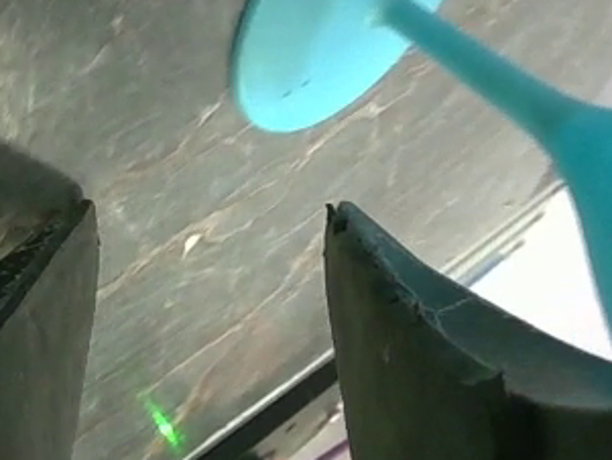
How far into the scene is pixel (x=486, y=285), counting from the camera in inches? Leave out the unit.
23.7

How far into the scene is pixel (x=358, y=141), counting from the camera in inches? Leave out the unit.
8.9

How far into the scene is pixel (x=194, y=226), counting from the camera in inches? Leave out the unit.
7.3

How far into the scene is pixel (x=326, y=88), counting from the camera in inches? Leave out the unit.
7.2

How far into the scene is pixel (x=385, y=351), counting from the camera in inches? Leave out the unit.
4.0

How far into the scene is pixel (x=362, y=78), counting from the camera in inches? Leave out the unit.
7.6

Pixel (x=149, y=391) is how far from the camera in inches? Leave out the unit.
9.5

From pixel (x=486, y=285), how far is pixel (x=385, y=351) in inches? Leave out the unit.
20.2

